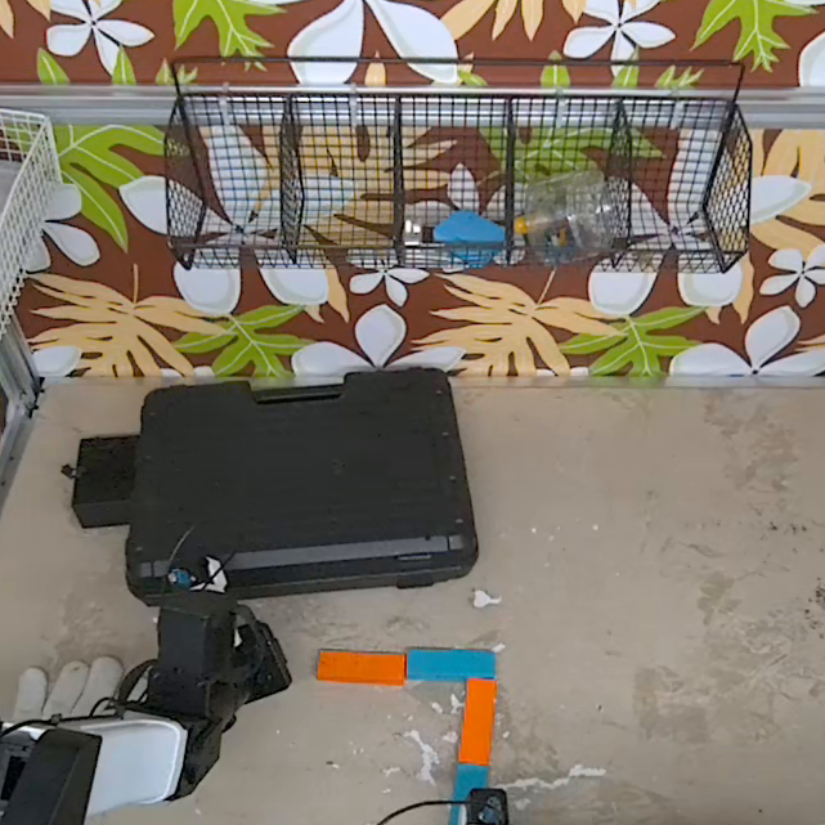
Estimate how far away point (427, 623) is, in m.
1.01
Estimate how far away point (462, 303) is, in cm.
117.7
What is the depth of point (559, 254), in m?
0.93
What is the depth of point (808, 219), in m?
1.09
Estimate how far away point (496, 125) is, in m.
0.95
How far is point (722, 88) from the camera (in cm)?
94.3
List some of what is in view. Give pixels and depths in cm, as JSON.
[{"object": "blue object in basket", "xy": [474, 238], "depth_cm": 94.6}, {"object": "black plastic tool case", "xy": [223, 493], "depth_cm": 102.3}, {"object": "black wire basket", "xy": [345, 164], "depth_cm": 98.3}]
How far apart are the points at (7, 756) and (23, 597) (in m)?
0.55
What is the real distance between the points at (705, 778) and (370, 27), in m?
0.79
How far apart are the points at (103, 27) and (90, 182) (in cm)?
17.9
